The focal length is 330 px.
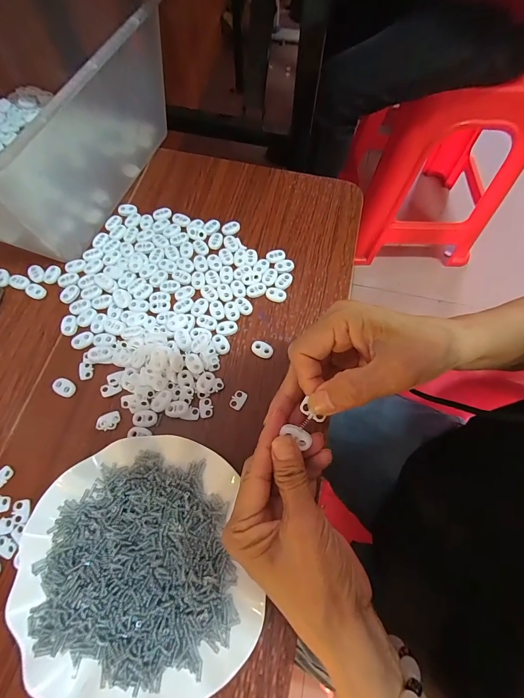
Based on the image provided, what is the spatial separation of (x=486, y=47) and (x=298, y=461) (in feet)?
2.361

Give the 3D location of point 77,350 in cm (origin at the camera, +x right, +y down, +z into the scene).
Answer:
(-18.9, 0.1, 33.8)

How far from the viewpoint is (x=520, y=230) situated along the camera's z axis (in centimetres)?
107.5

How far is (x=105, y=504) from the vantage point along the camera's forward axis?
0.269m

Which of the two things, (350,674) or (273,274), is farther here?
(273,274)

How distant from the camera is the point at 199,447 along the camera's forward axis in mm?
286

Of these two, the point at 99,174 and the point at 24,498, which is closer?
the point at 24,498

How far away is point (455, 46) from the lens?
52.0 cm

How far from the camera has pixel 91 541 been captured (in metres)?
0.258

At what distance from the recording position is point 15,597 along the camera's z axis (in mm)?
246

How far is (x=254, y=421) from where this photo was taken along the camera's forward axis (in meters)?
0.315

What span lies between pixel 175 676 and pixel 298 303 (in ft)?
1.075

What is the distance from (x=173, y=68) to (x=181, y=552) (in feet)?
5.011

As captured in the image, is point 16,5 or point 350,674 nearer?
point 350,674

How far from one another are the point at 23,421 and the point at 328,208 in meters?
0.412

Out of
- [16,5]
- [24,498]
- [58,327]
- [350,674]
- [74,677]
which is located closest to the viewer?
[350,674]

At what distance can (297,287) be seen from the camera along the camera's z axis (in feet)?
1.229

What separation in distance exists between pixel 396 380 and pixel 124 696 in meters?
0.280

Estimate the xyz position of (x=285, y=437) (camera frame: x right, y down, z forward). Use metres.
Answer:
(0.015, 0.058, 0.215)

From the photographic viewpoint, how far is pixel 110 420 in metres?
0.311

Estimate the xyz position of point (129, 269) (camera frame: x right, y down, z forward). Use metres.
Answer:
(-0.149, -0.089, 0.371)

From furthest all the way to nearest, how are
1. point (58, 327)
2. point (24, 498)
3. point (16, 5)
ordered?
point (16, 5) > point (58, 327) > point (24, 498)

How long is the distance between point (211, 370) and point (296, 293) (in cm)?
13.0
